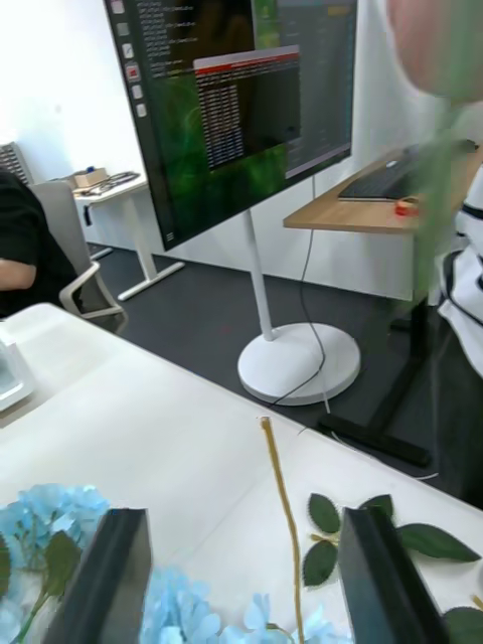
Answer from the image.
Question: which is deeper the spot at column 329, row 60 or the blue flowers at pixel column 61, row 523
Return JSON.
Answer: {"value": "spot at column 329, row 60"}

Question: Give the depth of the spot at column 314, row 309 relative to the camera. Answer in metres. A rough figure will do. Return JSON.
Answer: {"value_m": 2.1}

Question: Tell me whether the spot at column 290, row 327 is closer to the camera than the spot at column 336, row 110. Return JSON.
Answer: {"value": false}

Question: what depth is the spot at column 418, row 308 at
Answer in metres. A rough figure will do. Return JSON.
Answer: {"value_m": 1.5}

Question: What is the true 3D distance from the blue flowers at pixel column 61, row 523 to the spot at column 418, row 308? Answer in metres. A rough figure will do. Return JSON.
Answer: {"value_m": 1.5}

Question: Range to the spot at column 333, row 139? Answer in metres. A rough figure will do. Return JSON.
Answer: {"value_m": 1.6}

